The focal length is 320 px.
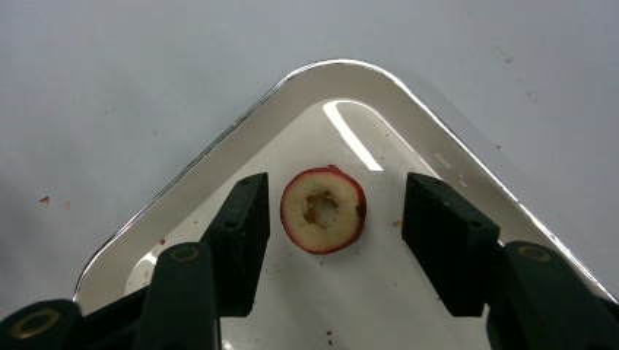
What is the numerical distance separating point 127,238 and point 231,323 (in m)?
0.051

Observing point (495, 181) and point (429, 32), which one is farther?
point (429, 32)

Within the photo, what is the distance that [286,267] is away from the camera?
12.2cm

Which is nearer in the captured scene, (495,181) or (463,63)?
(495,181)

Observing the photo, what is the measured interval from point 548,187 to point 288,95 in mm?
99

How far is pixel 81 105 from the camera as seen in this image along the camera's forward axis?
0.145 metres

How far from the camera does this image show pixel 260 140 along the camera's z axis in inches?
4.93

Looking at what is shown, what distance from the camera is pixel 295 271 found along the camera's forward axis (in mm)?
121

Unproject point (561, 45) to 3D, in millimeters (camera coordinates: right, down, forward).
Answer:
(92, -47, 115)

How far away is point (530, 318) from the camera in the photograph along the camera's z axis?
0.050m

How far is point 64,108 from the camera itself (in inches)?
5.77

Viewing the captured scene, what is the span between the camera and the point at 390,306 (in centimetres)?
11.5

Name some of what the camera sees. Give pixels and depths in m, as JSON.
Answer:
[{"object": "apple slice", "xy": [321, 209], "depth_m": 0.106}]

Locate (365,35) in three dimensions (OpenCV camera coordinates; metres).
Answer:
(0.023, -0.056, 0.127)

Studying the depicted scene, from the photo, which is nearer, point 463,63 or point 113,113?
point 463,63

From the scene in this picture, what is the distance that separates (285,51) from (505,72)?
85 millimetres

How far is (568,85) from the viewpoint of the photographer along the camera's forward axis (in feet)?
0.374

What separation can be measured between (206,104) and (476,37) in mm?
111
